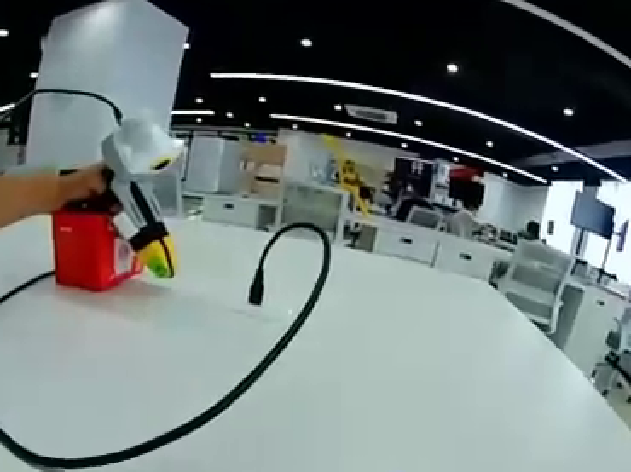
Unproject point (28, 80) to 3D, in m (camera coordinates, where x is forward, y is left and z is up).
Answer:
(3.315, 3.603, 2.337)

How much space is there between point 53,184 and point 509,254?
2678mm

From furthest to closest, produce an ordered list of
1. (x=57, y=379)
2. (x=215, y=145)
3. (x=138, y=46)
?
(x=138, y=46) > (x=215, y=145) > (x=57, y=379)

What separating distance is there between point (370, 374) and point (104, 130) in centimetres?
301.2

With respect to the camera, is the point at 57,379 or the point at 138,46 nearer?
the point at 57,379

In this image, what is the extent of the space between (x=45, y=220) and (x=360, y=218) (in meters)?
1.92

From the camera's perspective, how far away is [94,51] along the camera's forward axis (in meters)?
2.44

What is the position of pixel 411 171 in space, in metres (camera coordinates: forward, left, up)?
(4.693, -1.284, 0.903)

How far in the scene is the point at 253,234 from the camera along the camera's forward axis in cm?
94.1

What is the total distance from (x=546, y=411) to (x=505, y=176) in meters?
6.16

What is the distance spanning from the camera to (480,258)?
2.18 m

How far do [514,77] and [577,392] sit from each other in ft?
13.90

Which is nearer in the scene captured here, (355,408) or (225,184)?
(355,408)

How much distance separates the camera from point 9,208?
0.950ft

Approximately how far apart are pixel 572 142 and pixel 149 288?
19.446 ft

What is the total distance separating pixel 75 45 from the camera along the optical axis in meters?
2.43

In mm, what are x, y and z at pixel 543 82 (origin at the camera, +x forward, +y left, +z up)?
(3248, -2558, 1894)

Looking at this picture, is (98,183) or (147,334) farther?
(98,183)

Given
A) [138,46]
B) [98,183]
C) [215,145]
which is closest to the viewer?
[98,183]

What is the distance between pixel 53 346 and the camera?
24.3 centimetres

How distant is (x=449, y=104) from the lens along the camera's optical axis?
4727mm

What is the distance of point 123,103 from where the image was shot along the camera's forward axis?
274.1 cm

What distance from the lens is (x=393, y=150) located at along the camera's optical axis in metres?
5.45
